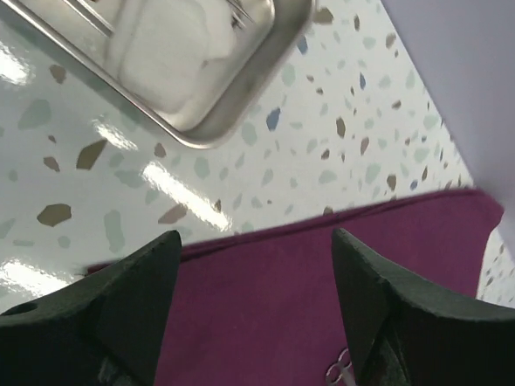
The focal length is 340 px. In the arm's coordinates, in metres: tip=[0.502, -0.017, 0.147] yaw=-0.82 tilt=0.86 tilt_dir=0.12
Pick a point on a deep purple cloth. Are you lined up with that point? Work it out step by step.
Deep purple cloth: at (255, 320)
Spot straight below the gripper: (162, 184)
Error right in the picture ≈ 0.078 m
Error up in the picture ≈ -0.140 m
Picture right, in the arm's axes = (cos(yaw), sin(yaw)) = (cos(-0.82), sin(-0.82)) = (0.682, -0.731)
Picture up, in the arm's axes = (-sin(yaw), cos(yaw)) = (0.731, 0.682)
Move = error right × picture right + error up × picture up = 0.078 × (0.682, -0.731) + (-0.140) × (0.731, 0.682) = (-0.049, -0.152) m
New position = tip + move = (0.502, -0.017) + (-0.049, -0.152) = (0.453, -0.169) m
Distance to move = √((-0.049)² + (-0.152)²) = 0.160 m
Lined up (within 0.02 m)? 0.160 ≥ 0.02, so no
